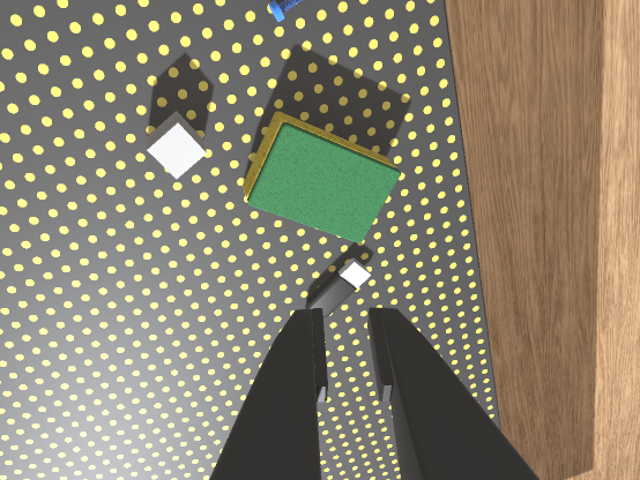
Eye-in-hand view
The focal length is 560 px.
The cube at (176, 144) is positioned to the gripper's left.
Distance from the claw tips to the point at (312, 164) is estimated at 25.5 centimeters.
The distance from the fingertips to the sponge at (319, 179) is 25.9 centimeters.
The lateral shift required before the jaws line up with the point at (5, 343) is 22.1 centimeters left.
